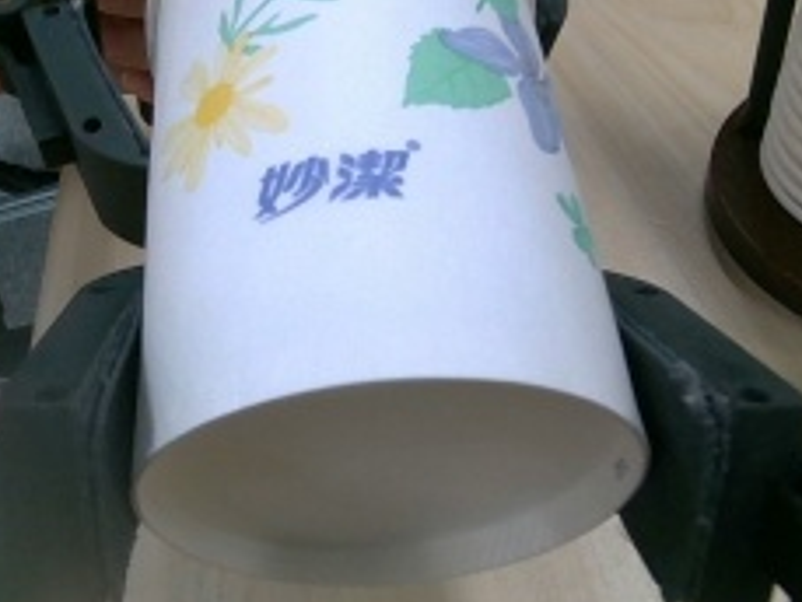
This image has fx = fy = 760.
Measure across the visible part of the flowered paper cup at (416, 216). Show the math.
Physical size ≈ 4.6 cm
Endpoints: (148, 216), (583, 216)
Size in pixels = 583 - 148 = 435 px
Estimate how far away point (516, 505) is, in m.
0.08
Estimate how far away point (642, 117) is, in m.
0.24
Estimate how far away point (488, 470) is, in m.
0.08
